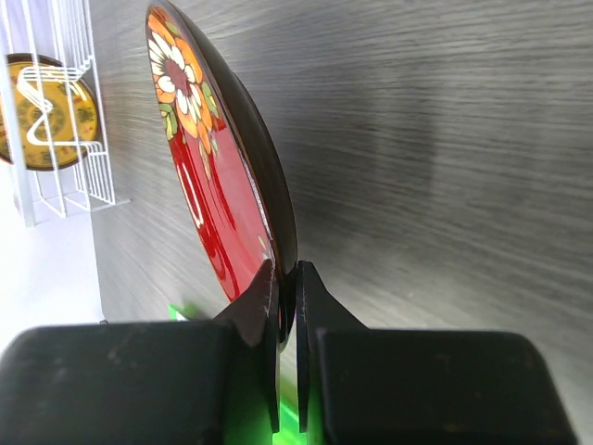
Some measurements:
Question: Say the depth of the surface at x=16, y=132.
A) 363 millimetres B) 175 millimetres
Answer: A)

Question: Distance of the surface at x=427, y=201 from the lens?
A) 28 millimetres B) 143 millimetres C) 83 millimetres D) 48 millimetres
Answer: B)

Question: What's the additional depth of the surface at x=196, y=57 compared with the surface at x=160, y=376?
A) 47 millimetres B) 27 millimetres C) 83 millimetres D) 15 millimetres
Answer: C)

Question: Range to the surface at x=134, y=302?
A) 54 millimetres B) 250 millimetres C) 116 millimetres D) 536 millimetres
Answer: D)

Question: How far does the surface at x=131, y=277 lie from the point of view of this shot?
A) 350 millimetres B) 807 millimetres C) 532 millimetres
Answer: C)

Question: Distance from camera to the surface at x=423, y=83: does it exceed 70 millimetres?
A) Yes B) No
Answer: A)

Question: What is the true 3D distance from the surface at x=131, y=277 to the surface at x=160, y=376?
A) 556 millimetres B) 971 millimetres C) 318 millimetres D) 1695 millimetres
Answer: A)

